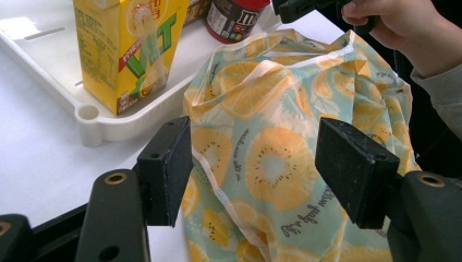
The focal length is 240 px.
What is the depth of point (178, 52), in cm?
28.1
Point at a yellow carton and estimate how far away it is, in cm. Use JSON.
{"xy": [129, 30], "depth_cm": 14.7}
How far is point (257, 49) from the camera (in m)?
0.286
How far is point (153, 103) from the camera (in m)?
0.186
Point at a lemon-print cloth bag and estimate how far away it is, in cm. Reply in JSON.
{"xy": [278, 80], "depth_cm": 14.2}
